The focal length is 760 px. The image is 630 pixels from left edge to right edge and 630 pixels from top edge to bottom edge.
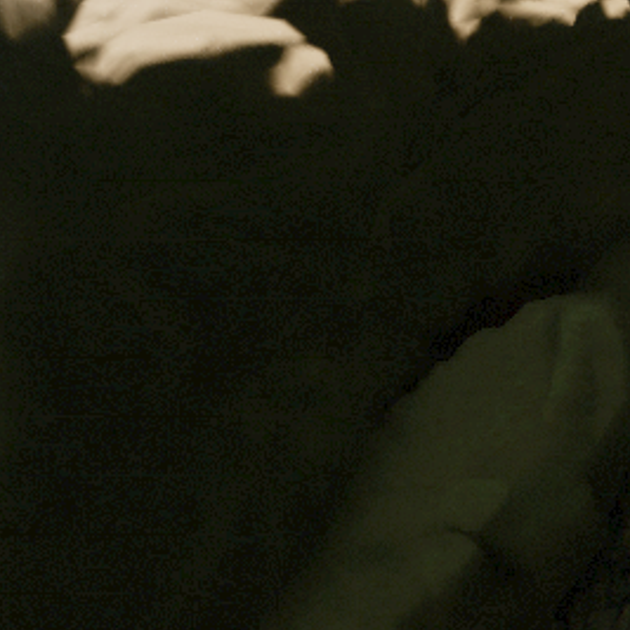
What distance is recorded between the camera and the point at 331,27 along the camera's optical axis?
8680 mm

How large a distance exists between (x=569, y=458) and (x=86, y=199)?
706cm

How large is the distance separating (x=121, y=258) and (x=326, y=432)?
12.9 feet

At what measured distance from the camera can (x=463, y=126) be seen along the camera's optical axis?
1180 centimetres

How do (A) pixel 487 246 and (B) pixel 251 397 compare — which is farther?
(A) pixel 487 246

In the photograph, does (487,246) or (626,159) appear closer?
(626,159)

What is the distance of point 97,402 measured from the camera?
11.1m

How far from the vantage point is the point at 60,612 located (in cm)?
1058

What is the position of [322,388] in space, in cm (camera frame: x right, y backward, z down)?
(21, -1238, 106)

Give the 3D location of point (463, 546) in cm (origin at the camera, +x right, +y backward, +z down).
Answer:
(202, -1041, 295)

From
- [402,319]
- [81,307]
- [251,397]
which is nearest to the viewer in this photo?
[81,307]

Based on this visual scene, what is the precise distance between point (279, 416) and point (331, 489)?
1.31 m

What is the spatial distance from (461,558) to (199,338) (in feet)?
15.1

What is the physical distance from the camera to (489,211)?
13.7 metres

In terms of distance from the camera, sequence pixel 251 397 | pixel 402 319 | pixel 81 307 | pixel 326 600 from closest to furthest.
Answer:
1. pixel 81 307
2. pixel 326 600
3. pixel 251 397
4. pixel 402 319

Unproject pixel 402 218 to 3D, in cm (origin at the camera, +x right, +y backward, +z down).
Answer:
(160, -1362, -176)

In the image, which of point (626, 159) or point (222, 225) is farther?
point (626, 159)

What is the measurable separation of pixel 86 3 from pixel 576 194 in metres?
8.59

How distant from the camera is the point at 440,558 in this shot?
34.5 ft

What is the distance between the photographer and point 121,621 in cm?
1097

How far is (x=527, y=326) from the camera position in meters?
12.2

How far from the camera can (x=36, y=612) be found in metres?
10.5

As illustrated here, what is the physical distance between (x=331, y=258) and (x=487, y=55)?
12.8ft
